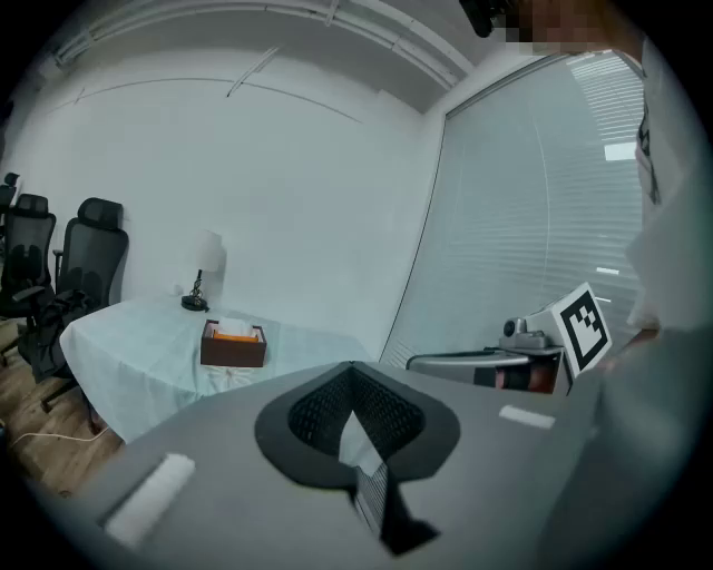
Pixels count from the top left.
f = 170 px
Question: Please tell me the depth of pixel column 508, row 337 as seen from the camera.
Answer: 139 mm

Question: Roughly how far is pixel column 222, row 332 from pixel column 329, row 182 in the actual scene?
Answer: 907 mm

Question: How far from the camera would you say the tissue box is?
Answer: 423 mm

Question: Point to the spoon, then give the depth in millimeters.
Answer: can't see any spoon

